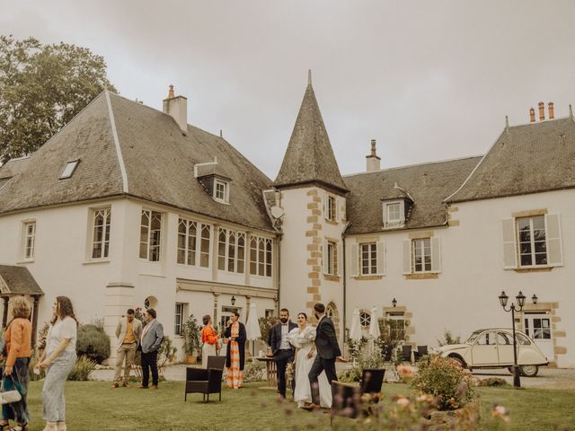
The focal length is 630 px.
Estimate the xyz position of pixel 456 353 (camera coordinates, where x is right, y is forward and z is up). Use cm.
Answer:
(513, 1908, -418)

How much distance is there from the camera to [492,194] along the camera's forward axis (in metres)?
24.4

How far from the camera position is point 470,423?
441 centimetres

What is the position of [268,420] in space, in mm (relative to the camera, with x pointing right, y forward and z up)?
(-288, 9375, -3057)

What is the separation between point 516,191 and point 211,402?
16.6 meters

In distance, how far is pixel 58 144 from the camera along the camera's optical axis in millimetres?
24172

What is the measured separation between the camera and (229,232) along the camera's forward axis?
24844 mm

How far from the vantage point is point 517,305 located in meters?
23.1

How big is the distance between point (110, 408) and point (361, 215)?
19.6 metres

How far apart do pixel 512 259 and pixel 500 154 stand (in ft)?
15.2

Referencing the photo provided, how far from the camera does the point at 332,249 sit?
1101 inches

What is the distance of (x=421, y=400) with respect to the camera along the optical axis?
170 inches

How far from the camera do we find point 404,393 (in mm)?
12508

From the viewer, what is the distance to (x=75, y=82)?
1203 inches

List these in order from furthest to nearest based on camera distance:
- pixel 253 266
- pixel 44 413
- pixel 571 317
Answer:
pixel 253 266, pixel 571 317, pixel 44 413

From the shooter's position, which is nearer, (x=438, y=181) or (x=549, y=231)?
(x=549, y=231)

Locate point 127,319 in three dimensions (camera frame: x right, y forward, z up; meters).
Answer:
(-3.55, 13.92, -2.29)

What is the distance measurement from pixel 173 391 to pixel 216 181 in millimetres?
12950

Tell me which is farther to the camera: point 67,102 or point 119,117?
point 67,102

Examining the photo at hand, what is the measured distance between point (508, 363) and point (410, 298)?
7460mm

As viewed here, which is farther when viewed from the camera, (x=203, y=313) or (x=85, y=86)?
(x=85, y=86)

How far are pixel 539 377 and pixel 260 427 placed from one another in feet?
40.8

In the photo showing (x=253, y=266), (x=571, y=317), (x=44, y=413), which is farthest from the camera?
(x=253, y=266)
